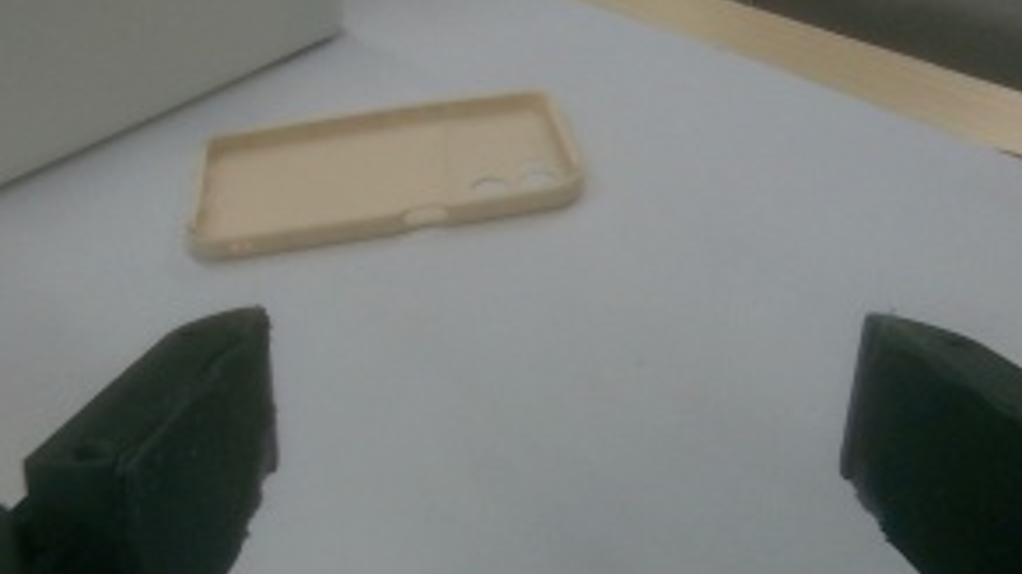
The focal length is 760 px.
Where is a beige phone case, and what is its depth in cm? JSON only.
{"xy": [379, 173], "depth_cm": 34.5}
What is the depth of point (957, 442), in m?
0.079
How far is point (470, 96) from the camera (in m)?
0.373
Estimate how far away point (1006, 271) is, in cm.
28.0
